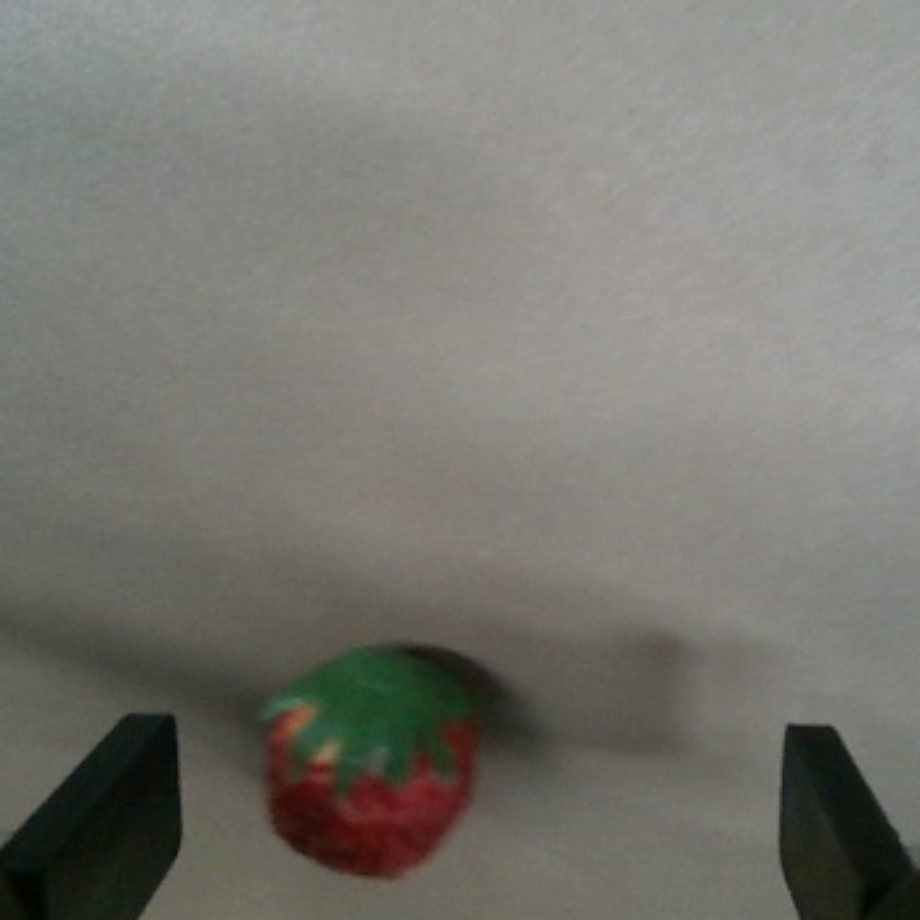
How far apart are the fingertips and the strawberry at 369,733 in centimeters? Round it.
3 cm

